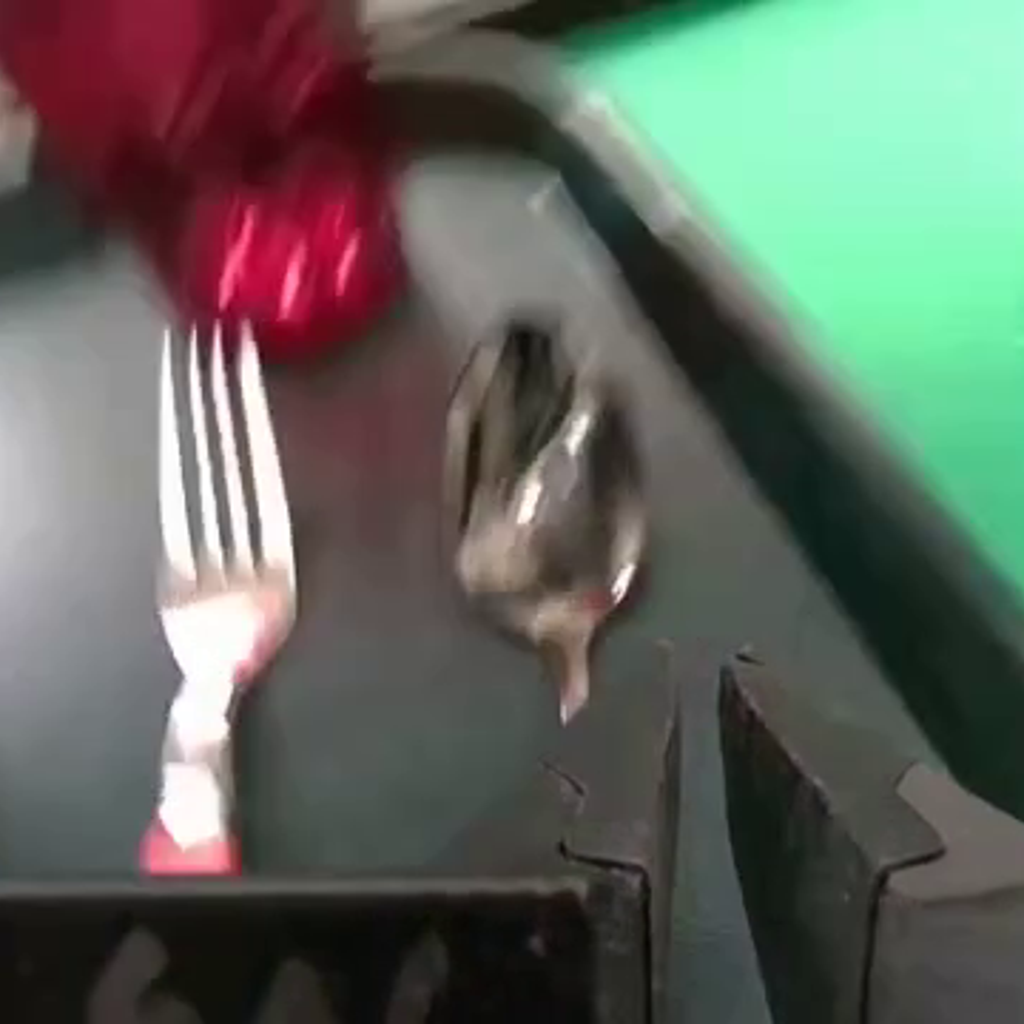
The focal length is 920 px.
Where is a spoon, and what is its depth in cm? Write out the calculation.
Pixel: (544, 482)
Edges: (452, 531), (644, 506)
Size in the image = √((644 − 452)² + (531 − 506)²) = 194 px
Physical size ≈ 4.2 cm
Distance from the camera = focal length × physical size / size in the image = 920 × 4.2 / 194 = 19.9 cm
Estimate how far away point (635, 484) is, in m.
0.207
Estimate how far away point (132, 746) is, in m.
0.179
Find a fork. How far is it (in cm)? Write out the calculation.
Pixel: (228, 567)
Edges: (159, 597), (293, 603)
Size in the image = √((293 − 159)² + (603 − 597)²) = 134 px
Physical size ≈ 3.0 cm
Distance from the camera = focal length × physical size / size in the image = 920 × 3.0 / 134 = 20.6 cm
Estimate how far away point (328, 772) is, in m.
0.175
